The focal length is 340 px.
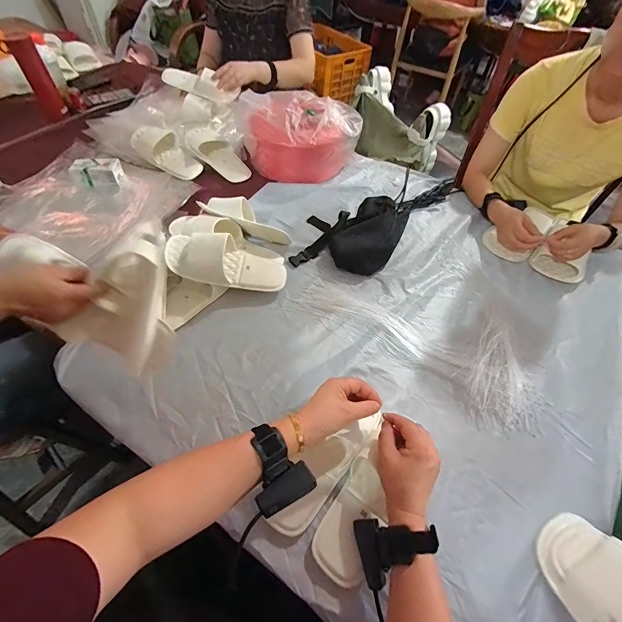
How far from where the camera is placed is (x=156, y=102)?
1.164 m

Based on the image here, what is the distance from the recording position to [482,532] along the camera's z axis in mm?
465

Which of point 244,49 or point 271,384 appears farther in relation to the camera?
point 244,49

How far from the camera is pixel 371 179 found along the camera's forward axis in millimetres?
965

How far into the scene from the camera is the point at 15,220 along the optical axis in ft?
2.560

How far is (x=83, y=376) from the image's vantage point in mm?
590

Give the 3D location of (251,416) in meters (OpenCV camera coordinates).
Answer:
(-0.097, 0.172, 0.553)

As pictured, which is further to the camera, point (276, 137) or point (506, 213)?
point (276, 137)

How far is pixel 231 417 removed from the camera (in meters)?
0.548

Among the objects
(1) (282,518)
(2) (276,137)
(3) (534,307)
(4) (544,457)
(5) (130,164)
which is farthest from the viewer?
(5) (130,164)

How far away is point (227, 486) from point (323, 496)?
16.2 cm

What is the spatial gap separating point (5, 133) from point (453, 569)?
1.517 meters

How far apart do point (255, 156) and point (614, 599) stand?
1051mm

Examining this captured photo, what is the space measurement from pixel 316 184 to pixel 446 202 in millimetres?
355

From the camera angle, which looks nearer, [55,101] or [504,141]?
[504,141]

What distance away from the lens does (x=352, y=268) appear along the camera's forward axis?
0.748 metres

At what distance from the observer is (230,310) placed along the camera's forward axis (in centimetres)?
67.9

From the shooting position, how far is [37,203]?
81.3 cm

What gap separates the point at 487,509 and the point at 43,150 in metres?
1.381

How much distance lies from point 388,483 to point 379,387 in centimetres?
18.6

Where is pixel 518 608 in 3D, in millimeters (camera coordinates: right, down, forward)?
(252, 362, 413)

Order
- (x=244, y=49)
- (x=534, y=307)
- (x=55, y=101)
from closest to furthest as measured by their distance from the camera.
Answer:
1. (x=534, y=307)
2. (x=55, y=101)
3. (x=244, y=49)

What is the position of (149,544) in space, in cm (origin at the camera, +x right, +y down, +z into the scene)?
(-15.5, 22.4, 32.7)
